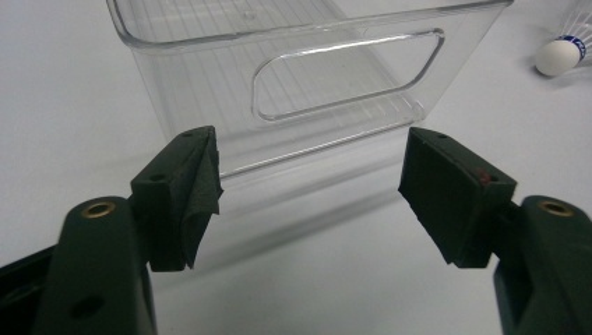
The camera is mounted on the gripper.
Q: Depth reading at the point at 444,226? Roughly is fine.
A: Roughly 9 centimetres.
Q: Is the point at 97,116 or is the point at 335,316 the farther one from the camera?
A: The point at 97,116.
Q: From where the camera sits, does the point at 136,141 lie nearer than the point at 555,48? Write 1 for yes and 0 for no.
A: 1
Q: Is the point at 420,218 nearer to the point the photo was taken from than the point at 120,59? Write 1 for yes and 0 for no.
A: 1
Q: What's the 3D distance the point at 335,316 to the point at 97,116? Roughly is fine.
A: Roughly 15 centimetres.
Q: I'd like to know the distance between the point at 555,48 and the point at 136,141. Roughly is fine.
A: Roughly 29 centimetres.
